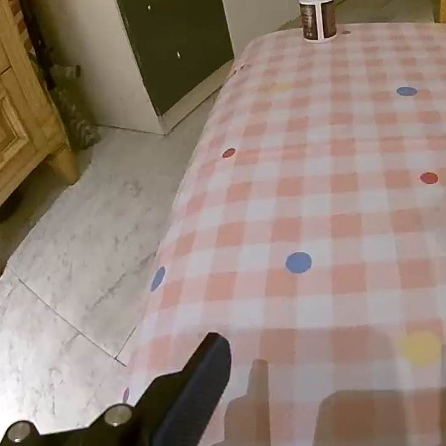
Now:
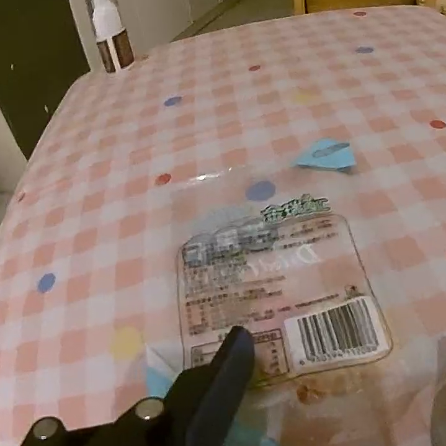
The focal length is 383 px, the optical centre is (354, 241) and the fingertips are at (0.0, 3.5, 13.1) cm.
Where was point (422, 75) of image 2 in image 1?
out of view
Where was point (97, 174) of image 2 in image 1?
[340, 152]
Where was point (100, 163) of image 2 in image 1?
[341, 140]
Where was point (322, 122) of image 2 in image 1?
out of view
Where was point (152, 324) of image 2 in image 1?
out of view
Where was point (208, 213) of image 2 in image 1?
out of view
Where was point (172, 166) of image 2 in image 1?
[434, 166]
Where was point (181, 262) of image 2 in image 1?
out of view
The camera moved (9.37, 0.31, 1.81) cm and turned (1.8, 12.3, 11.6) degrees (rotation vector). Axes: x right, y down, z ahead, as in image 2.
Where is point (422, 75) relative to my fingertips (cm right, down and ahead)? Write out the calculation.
In image 1: out of view, so can't triangulate
Depth ≈ 26.3 cm
Right of the camera ≈ 5.1 cm
Down from the camera ≈ -12.3 cm
Offset = (right, down, depth) - fingertips = (5.1, -12.3, 26.3) - (0.0, 3.5, 13.1) = (5.1, -15.8, 13.2) cm
Would the fingertips close on that exact spot? no
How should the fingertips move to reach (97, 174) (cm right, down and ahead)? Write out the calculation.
In image 1: (340, 152)
Lens distortion: too large to triangulate
Depth ≈ 19.5 cm
Right of the camera ≈ -15.8 cm
Down from the camera ≈ -4.1 cm
Offset = (right, down, depth) - fingertips = (-15.8, -4.1, 19.5) - (0.0, 3.5, 13.1) = (-15.8, -7.6, 6.4) cm
Would the fingertips close on that exact spot? no
